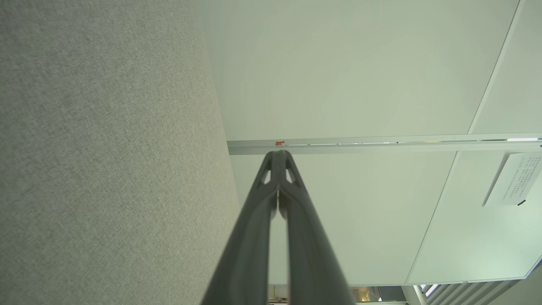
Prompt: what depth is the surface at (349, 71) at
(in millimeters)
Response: 703 millimeters

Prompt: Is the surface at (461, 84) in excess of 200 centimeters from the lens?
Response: Nope

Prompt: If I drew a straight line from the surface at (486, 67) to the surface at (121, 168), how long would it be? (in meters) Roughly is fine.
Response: 1.05 meters

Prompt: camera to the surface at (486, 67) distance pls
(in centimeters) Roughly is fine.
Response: 67 centimeters

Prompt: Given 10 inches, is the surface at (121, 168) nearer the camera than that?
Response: Yep

